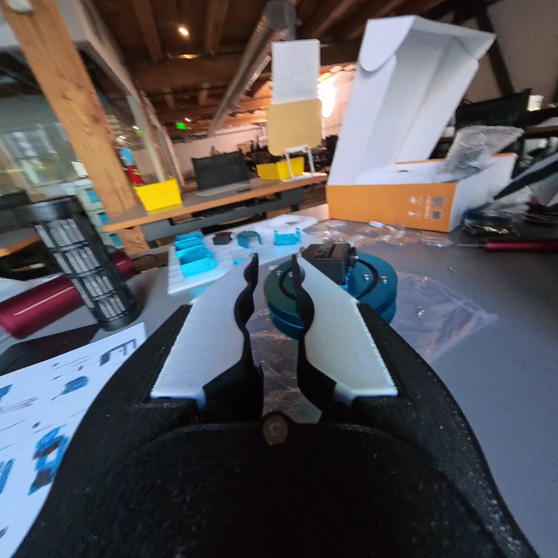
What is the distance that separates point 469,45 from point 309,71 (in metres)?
0.83

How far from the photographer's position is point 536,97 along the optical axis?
385.9cm

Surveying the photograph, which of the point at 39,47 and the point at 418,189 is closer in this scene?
the point at 418,189

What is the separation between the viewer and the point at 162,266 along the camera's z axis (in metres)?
0.54

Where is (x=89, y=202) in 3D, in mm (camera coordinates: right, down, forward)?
(-2748, -1105, 3392)

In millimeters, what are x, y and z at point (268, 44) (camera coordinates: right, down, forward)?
(-177, -3923, 3913)

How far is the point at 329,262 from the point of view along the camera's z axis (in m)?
0.19

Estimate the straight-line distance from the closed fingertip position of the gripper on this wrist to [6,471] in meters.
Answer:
0.27

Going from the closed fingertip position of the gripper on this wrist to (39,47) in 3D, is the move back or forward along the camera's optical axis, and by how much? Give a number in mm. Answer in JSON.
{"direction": "forward", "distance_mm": 1531}

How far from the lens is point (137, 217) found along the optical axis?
1191mm

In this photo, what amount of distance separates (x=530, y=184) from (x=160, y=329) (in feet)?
1.49

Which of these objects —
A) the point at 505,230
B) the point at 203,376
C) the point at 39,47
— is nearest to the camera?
the point at 203,376

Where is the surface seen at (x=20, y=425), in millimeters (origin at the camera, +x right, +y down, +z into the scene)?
(-240, 136, 218)

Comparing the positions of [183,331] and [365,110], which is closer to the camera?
[183,331]

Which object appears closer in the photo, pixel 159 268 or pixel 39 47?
pixel 159 268

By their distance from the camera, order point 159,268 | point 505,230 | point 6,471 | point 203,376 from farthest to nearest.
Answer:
point 159,268 → point 505,230 → point 6,471 → point 203,376

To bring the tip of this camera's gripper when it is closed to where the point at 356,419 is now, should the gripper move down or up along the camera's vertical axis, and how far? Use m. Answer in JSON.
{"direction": "down", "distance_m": 0.052}

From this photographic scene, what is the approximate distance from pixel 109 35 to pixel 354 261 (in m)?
6.68

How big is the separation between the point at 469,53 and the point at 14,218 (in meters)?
2.77

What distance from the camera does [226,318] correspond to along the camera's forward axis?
0.284ft

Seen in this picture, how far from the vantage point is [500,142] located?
0.52 meters

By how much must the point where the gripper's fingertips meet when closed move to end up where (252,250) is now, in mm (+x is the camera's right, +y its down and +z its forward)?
(-56, -46, 355)

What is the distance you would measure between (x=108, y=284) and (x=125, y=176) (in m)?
2.39

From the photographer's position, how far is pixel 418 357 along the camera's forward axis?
7.3 centimetres

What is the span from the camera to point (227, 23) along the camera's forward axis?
15.654ft

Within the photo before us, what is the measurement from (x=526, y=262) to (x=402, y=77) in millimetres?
485

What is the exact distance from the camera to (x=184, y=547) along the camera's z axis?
37 mm
